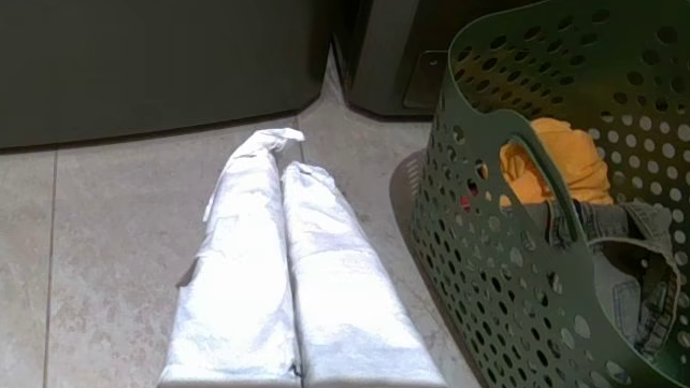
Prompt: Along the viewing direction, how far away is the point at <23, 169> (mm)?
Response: 883 mm.

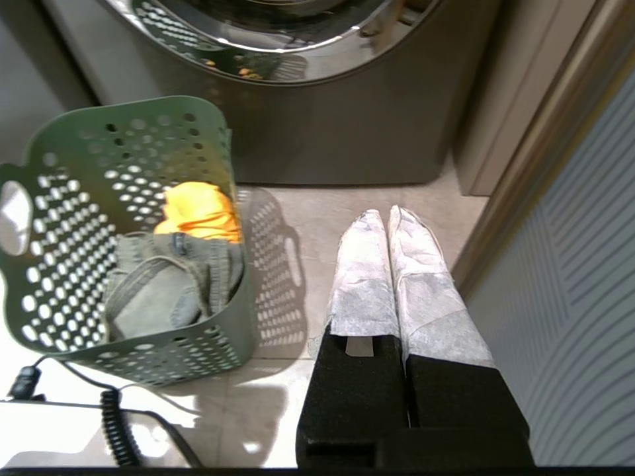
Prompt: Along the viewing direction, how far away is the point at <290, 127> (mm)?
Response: 796 mm.

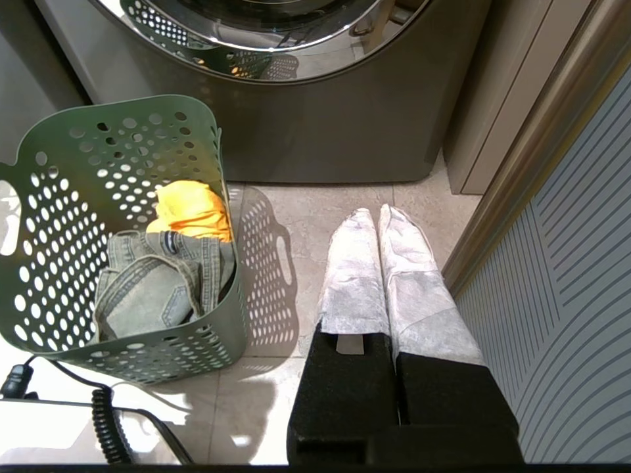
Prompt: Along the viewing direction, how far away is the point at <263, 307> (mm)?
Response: 813 mm.

